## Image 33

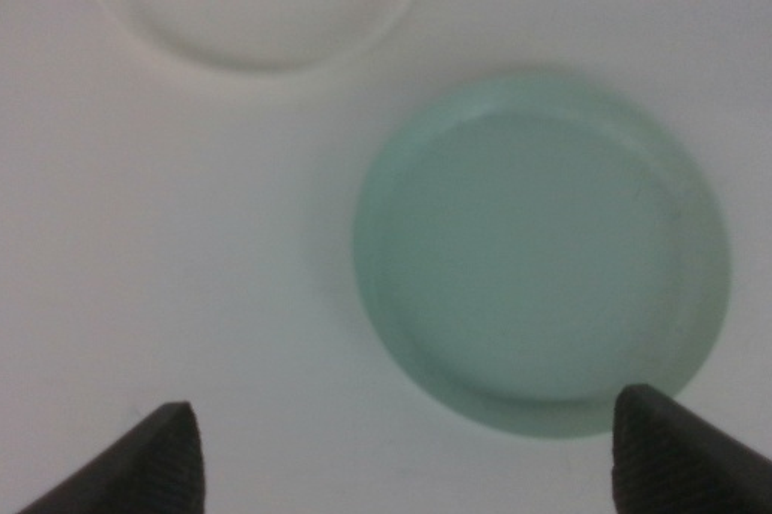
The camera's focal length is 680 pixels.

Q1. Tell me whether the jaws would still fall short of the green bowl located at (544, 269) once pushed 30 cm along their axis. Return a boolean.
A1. False

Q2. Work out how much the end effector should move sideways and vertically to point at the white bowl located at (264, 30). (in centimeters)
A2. 7.3 cm left, then 6.1 cm up.

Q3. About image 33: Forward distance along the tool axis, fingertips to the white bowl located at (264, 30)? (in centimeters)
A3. 29.6 cm.

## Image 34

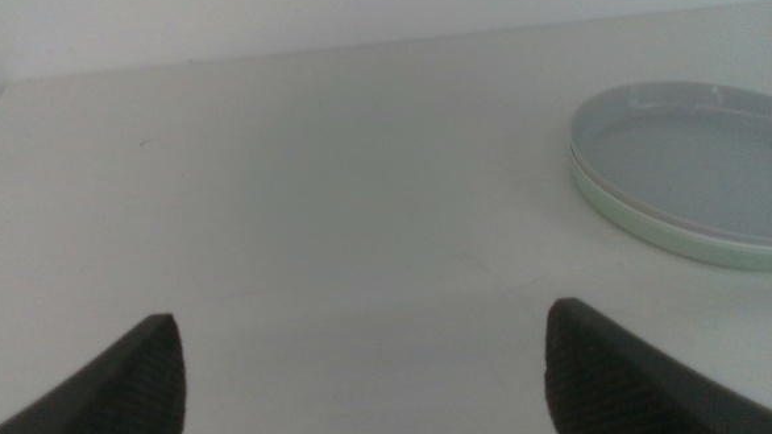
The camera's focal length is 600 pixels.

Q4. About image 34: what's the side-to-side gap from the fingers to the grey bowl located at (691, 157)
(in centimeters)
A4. 24.5 cm right.

